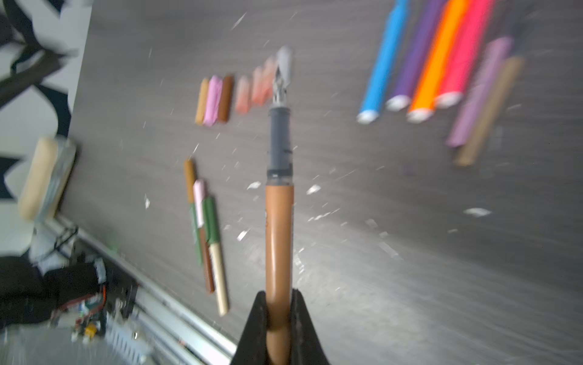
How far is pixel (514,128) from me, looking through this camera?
157 mm

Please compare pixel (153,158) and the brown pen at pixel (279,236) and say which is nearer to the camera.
the brown pen at pixel (279,236)

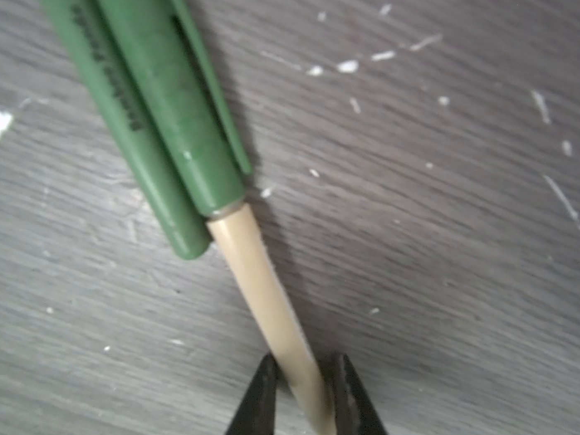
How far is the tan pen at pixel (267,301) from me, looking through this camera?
81 mm

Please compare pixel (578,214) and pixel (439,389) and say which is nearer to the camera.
pixel (578,214)

